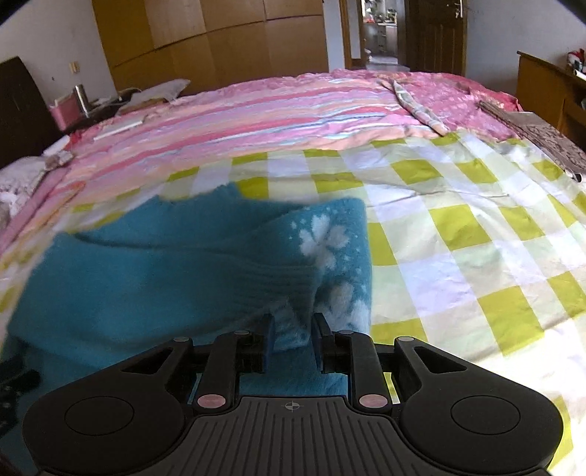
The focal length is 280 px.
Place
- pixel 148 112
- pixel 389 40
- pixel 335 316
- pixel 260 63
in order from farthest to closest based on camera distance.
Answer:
pixel 389 40 > pixel 260 63 > pixel 148 112 > pixel 335 316

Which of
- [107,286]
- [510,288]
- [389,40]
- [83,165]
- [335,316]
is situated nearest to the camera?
[335,316]

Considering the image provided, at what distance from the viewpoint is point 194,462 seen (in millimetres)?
34

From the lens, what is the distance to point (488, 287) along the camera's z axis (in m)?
0.20

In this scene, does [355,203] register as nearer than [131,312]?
No

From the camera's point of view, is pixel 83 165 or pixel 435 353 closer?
pixel 435 353

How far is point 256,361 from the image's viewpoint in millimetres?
83

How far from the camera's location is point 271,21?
1502mm

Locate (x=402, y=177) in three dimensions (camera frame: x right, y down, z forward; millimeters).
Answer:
(138, -78, 324)

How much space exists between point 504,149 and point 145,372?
578 mm

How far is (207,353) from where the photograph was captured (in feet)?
0.27

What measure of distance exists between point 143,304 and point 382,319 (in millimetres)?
191

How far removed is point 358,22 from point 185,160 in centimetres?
373.2

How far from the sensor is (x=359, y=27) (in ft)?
9.35

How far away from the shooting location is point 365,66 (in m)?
3.37

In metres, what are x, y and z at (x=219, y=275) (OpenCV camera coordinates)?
(-0.057, 0.028, 0.207)

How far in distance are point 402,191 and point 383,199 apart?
27mm

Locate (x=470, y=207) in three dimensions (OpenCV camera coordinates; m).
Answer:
(0.202, -0.038, 0.267)

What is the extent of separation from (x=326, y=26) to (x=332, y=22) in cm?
18.5

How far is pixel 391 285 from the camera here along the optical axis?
21.7 cm

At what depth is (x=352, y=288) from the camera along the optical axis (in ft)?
0.59

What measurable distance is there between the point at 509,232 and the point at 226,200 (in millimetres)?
322

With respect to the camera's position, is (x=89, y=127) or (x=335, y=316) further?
(x=89, y=127)
